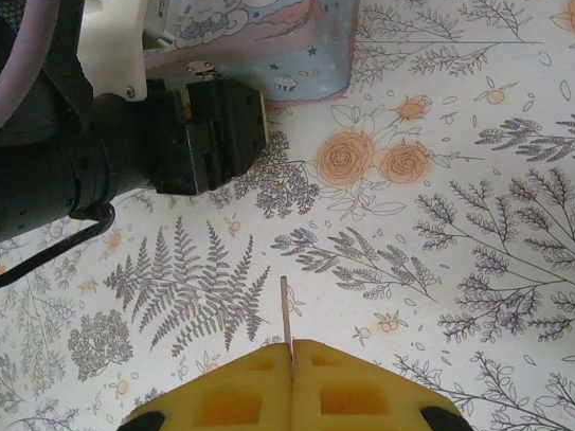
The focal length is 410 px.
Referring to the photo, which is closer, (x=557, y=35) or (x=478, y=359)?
(x=478, y=359)

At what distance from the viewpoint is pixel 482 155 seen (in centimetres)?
23.7

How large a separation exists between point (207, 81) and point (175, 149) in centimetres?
4.6

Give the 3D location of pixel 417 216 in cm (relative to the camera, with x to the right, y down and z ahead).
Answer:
(7.6, 0.1, 24.3)

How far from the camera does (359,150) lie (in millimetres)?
275

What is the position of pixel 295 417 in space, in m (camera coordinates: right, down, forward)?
(0.001, 0.030, 0.062)

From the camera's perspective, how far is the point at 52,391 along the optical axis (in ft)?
1.098

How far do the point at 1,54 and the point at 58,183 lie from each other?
0.227 feet

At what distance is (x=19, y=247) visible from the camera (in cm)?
42.3

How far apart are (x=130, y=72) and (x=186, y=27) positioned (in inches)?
3.10

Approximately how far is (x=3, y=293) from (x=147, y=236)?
7.58 inches

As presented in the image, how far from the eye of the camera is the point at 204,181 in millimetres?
242

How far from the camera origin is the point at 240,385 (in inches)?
2.82

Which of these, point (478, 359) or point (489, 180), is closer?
point (478, 359)

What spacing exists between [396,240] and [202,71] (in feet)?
0.531

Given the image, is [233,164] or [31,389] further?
[31,389]

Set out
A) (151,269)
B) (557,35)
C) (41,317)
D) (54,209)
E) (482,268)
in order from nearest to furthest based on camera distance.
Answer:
(54,209)
(482,268)
(557,35)
(151,269)
(41,317)

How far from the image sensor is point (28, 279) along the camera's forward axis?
1.307 ft

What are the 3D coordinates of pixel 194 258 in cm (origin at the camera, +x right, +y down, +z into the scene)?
(-7.0, 3.2, 31.1)

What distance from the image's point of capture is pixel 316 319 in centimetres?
25.1

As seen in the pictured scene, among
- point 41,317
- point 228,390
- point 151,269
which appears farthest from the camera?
point 41,317

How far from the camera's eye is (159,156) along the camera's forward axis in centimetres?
23.9

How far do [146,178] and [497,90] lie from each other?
21.4 centimetres
